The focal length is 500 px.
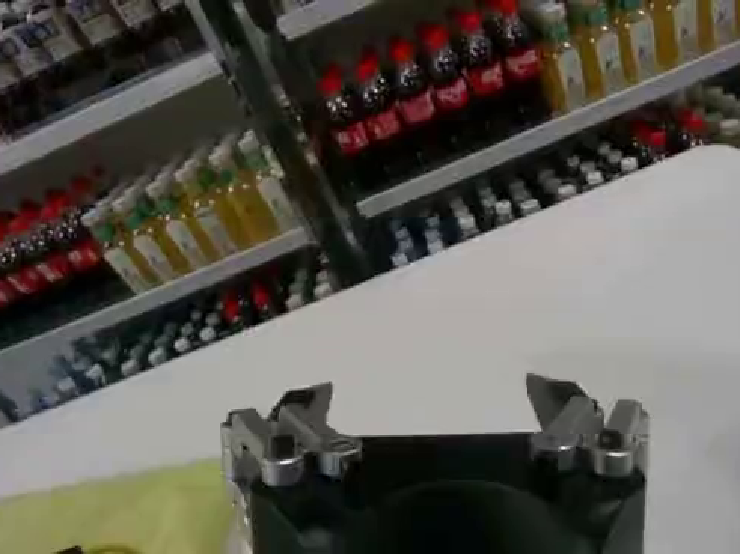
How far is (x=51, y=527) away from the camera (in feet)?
1.29

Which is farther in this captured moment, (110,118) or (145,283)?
(145,283)

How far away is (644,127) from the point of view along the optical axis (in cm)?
102.9

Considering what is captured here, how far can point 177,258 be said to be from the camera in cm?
110.8

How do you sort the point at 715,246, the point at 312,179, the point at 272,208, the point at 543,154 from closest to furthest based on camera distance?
the point at 715,246 < the point at 312,179 < the point at 272,208 < the point at 543,154

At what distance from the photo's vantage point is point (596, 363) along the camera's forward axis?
31.2 cm

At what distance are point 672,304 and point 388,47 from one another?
0.80m

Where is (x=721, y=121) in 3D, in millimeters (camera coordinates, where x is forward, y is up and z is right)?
(991, 332, 745)

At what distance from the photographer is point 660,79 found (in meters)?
0.90

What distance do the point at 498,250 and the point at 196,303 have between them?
3.417 feet

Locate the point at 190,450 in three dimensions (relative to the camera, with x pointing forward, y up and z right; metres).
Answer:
(0.423, -0.144, -0.147)

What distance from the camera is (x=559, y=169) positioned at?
1.13 meters

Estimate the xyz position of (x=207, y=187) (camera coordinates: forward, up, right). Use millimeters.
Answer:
(1063, 183, -331)

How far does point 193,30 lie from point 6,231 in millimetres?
591

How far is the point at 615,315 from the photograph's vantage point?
34.1cm

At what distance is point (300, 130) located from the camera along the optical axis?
2.931 feet

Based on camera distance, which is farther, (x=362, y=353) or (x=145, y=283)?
(x=145, y=283)

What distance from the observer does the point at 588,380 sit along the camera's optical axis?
0.991 ft

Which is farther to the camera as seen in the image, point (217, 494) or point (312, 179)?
point (312, 179)

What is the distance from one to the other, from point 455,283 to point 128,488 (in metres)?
0.32

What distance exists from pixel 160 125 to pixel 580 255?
1161mm

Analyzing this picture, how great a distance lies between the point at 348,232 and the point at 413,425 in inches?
26.10

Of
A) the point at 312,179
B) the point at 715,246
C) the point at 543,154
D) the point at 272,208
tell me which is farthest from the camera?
the point at 543,154
